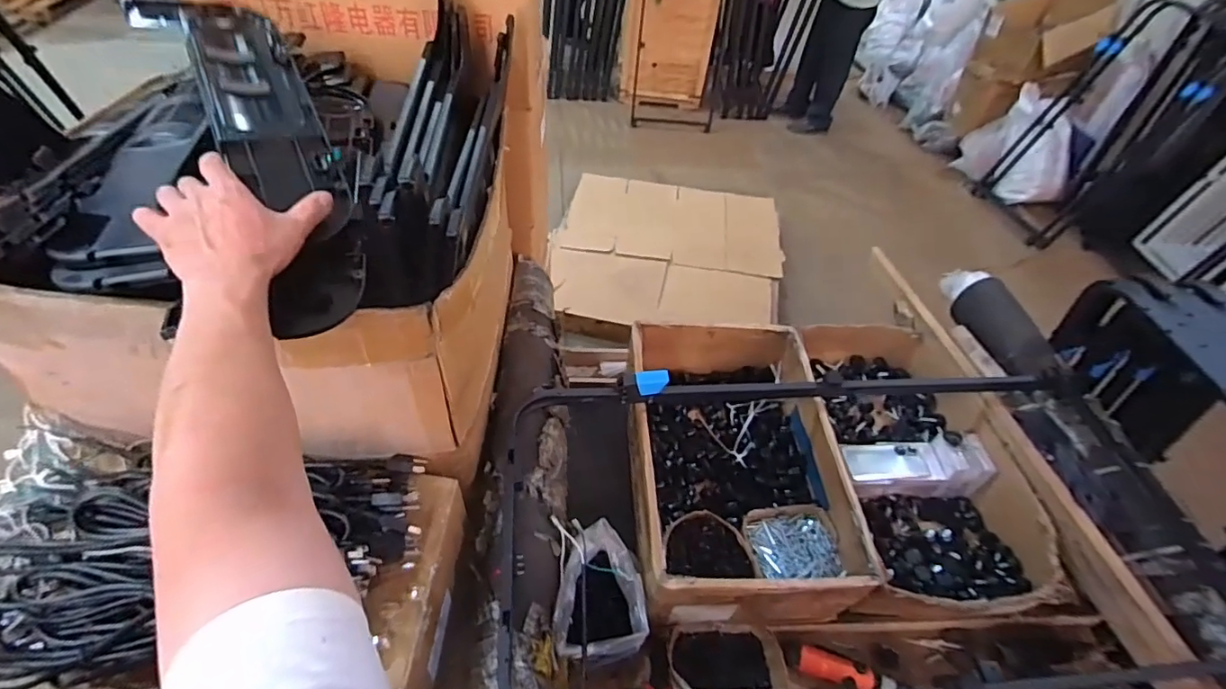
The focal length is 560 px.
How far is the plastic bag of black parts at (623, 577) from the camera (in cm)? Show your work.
Endpoints: (605, 518), (605, 663)
Real span: about 21.3 cm
Apparent span = 663 - 518 = 145 px
Distance = focal length * real span / apparent span = 560 * 21.3 / 145 = 82.3 cm
